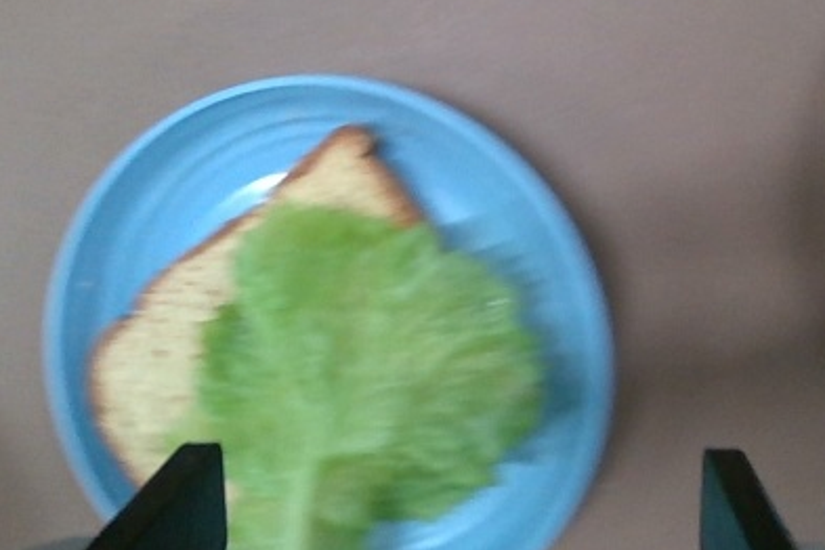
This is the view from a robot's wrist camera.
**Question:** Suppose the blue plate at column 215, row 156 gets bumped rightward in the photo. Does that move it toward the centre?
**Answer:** yes

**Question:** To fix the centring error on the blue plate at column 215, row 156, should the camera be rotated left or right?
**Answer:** left

